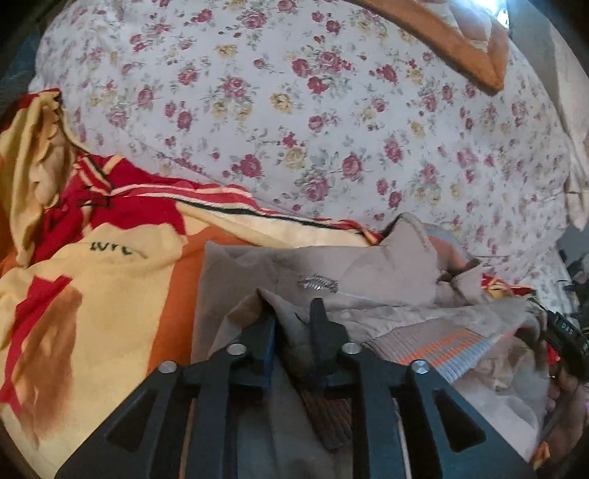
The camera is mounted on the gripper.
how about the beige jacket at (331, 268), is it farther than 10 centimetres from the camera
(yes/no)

Yes

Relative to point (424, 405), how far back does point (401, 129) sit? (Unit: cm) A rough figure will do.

18 centimetres

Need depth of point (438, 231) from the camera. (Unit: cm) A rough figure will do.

26 centimetres

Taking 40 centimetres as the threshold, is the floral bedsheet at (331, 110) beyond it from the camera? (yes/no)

No

